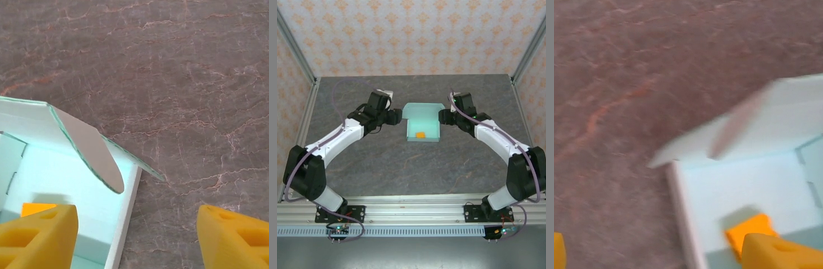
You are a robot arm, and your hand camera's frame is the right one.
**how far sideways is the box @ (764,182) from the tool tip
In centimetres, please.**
right: 11.1cm

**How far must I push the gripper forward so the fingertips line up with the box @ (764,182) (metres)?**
0.175m

